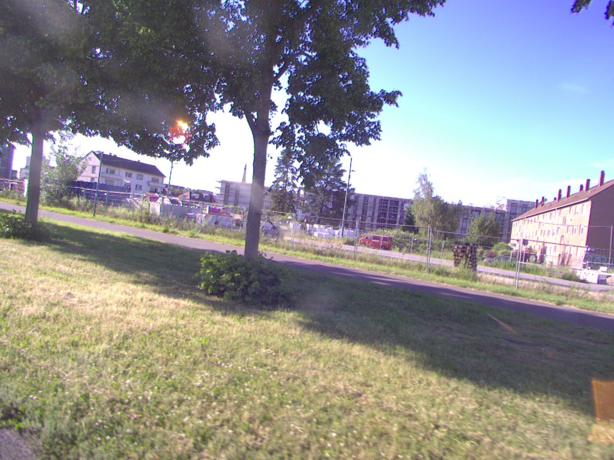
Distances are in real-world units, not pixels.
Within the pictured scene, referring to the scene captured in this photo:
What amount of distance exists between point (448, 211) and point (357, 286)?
191ft

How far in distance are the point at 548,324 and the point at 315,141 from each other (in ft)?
21.5

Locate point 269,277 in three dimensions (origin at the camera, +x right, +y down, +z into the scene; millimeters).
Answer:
(-672, 841, 7644)

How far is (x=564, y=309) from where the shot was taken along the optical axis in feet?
38.4

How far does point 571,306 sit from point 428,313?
6.98 metres

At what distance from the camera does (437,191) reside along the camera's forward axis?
223 ft

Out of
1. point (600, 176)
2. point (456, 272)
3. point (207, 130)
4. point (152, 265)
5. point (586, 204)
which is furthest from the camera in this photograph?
point (600, 176)

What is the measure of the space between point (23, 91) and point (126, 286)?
8924 mm

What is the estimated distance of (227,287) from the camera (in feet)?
25.8

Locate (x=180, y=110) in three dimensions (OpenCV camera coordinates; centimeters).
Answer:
(-288, -264, 988)

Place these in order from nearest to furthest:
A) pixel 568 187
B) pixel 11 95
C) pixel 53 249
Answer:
pixel 53 249 → pixel 11 95 → pixel 568 187

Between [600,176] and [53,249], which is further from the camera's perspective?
[600,176]

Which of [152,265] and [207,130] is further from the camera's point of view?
[152,265]

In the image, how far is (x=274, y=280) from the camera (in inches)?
332

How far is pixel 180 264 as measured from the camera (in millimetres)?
11765

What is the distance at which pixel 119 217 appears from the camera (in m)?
30.5

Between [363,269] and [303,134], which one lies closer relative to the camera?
[303,134]

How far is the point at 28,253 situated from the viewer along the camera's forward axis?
10.2 metres

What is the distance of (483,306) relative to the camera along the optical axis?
9.91 meters

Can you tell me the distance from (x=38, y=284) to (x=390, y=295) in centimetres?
719

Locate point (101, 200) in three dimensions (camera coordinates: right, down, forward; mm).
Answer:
(-16500, -2268, 35153)

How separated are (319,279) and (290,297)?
3.71 meters

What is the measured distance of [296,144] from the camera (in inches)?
378
